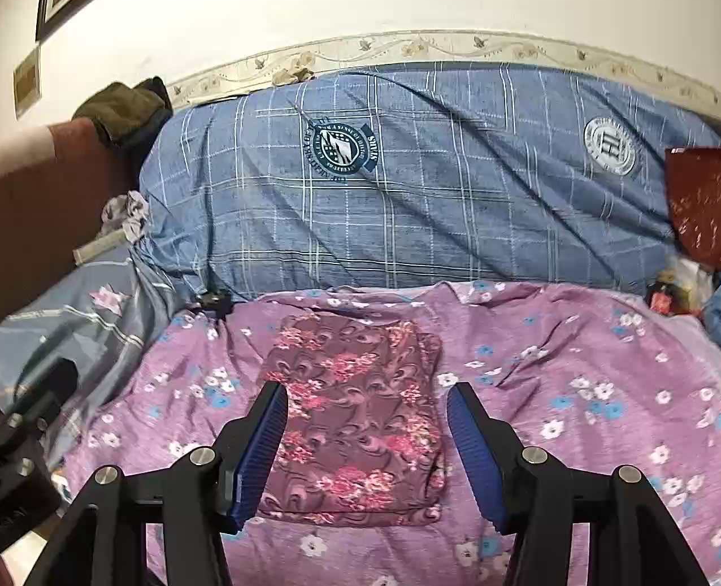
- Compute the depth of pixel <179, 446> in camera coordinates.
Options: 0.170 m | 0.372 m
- 0.372 m
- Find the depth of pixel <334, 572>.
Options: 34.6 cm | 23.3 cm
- 23.3 cm
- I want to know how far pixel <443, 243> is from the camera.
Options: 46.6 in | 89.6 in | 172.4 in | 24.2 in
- 24.2 in
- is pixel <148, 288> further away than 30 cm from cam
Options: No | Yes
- Yes
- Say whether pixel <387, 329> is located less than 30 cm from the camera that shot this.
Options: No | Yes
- No
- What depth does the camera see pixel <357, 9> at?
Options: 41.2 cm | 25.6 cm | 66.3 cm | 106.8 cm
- 66.3 cm
